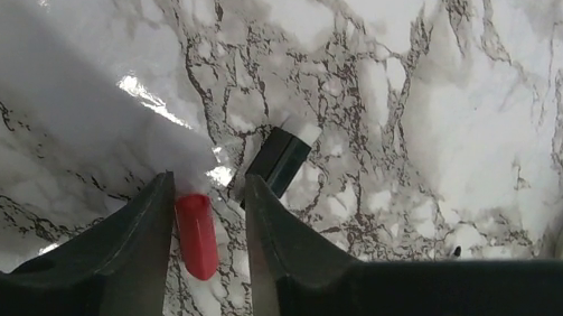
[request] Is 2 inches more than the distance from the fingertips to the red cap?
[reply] yes
